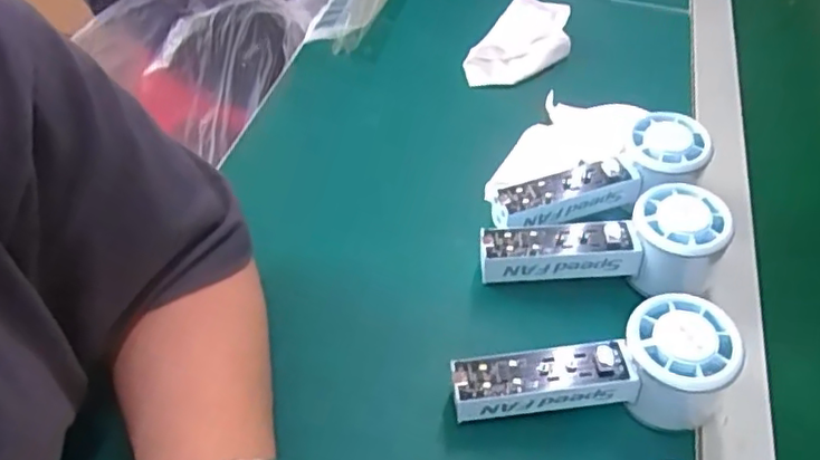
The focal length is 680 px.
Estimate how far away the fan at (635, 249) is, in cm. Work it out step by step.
Opposite edges: (480, 240), (731, 240)
True span: about 16.4 cm
Apparent span = 731 - 480 = 251 px
Distance from the camera = focal length * true span / apparent span = 680 * 16.4 / 251 = 44.4 cm
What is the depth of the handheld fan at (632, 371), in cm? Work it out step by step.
Opposite edges: (451, 361), (744, 361)
True span: about 16.4 cm
Apparent span = 744 - 451 = 293 px
Distance from the camera = focal length * true span / apparent span = 680 * 16.4 / 293 = 38.1 cm
